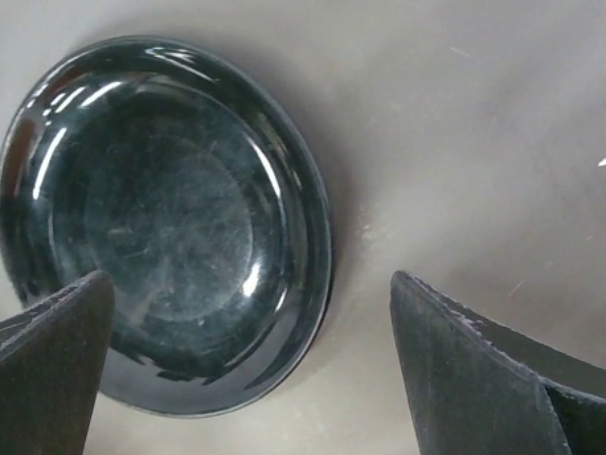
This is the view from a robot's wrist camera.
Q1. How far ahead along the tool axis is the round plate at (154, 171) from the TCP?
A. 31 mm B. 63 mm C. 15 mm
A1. B

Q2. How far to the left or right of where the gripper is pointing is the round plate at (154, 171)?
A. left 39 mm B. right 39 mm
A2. A

